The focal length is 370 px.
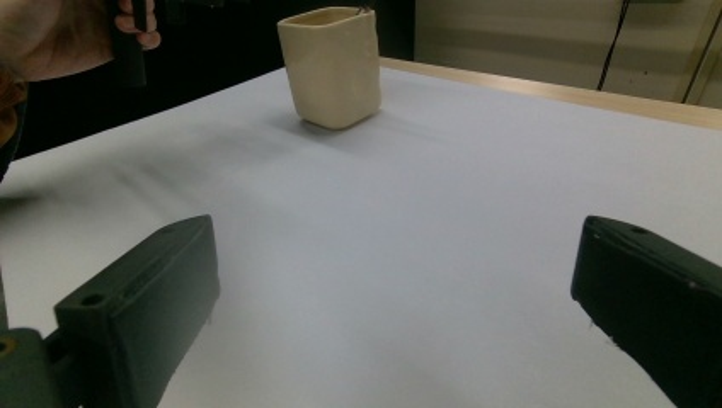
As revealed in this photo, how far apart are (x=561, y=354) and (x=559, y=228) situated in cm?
9.6

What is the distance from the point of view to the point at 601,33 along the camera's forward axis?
119.5 cm

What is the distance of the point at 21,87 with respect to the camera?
0.31 metres

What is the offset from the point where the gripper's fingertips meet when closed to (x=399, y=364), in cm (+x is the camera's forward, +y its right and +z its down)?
(7.2, 1.1, 7.5)

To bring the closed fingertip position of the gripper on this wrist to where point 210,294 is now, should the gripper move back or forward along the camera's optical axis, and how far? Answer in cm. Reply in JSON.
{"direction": "back", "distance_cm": 3.0}

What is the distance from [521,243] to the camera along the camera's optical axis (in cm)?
23.9

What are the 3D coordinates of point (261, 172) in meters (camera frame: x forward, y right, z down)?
(0.356, -0.095, -0.029)

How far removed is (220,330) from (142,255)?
16.4cm

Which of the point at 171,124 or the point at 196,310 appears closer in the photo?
the point at 196,310

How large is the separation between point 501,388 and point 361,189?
184 millimetres

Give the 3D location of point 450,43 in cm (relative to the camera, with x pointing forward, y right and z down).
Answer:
(150.7, 36.9, -65.2)

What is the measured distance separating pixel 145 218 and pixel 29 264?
85 millimetres

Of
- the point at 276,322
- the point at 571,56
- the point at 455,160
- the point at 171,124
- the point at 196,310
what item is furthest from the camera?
the point at 571,56

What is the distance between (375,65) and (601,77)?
1.23 meters

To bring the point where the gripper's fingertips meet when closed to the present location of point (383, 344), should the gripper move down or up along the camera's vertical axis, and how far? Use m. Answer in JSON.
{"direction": "down", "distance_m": 0.068}

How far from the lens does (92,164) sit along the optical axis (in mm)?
419

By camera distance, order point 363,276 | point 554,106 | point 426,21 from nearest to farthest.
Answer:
point 363,276
point 554,106
point 426,21

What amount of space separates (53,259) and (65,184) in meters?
0.14

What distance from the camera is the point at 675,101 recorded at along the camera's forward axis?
1176mm

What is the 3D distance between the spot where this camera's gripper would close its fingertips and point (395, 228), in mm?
155

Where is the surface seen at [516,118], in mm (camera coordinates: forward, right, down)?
(382, 162, -88)

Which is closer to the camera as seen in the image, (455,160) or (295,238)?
(295,238)

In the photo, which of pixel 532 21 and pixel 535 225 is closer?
pixel 535 225

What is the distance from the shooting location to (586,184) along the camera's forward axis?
281 millimetres

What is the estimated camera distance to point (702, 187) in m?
0.26

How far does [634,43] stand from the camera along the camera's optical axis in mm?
1163

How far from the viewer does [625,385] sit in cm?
16.3
